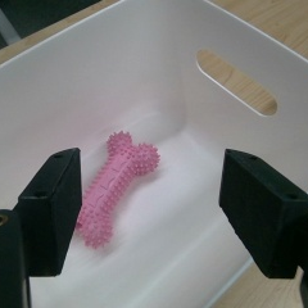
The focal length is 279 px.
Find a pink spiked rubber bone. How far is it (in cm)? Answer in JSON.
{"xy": [117, 187], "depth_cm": 26.5}
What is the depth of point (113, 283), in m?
0.25
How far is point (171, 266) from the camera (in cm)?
25.5
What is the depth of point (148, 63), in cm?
27.0
